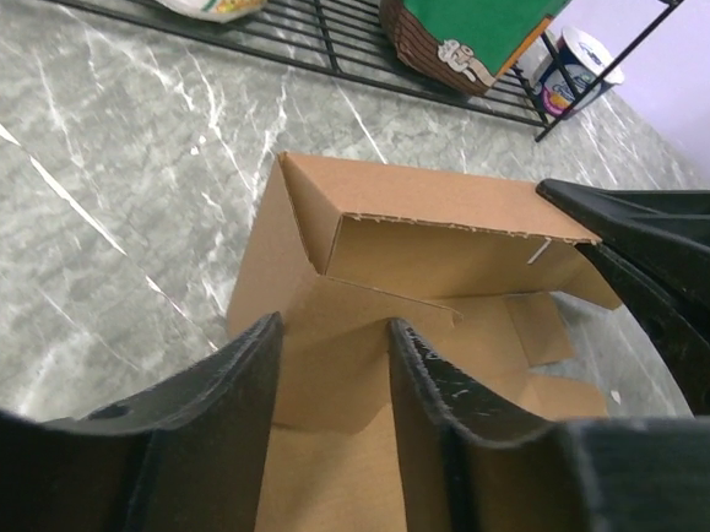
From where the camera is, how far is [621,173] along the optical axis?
487mm

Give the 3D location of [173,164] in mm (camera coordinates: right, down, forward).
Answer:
(-95, -53, 251)

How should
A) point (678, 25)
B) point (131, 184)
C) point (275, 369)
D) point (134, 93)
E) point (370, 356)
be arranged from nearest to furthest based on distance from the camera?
point (275, 369), point (370, 356), point (131, 184), point (134, 93), point (678, 25)

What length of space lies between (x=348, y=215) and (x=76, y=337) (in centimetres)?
12.9

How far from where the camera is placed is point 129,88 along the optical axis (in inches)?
10.32

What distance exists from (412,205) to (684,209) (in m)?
0.132

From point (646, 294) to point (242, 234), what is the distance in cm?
18.3

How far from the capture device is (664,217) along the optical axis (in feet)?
0.625

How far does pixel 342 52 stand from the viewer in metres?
0.367

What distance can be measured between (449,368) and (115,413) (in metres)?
0.064

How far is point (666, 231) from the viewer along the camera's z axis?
0.191 metres

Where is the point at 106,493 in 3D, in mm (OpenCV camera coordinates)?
(-27, 25, 52)

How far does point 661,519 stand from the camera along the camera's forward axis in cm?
3.0

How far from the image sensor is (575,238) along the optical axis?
0.185 meters

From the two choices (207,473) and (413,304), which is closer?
(207,473)

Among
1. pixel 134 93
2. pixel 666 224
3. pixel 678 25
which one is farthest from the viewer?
pixel 678 25

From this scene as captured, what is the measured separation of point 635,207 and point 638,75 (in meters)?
0.521

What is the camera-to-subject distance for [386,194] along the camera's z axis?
160 millimetres

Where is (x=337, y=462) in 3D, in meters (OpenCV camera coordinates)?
(-0.008, 0.087, 0.210)

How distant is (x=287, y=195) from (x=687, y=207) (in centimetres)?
17.3

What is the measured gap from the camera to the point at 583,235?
0.190 meters

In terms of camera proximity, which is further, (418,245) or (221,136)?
(221,136)
